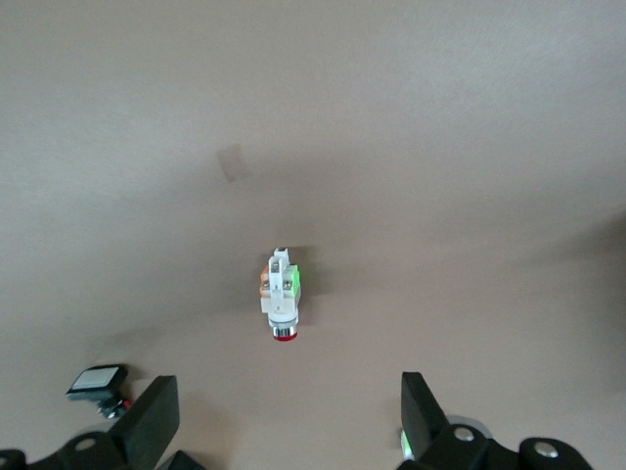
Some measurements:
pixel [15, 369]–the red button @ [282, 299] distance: 0.344 m
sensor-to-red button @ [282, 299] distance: 0.331 m
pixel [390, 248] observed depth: 0.342 m
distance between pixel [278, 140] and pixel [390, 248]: 0.137 m
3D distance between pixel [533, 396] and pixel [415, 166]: 0.262 m
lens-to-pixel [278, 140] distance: 0.321 m
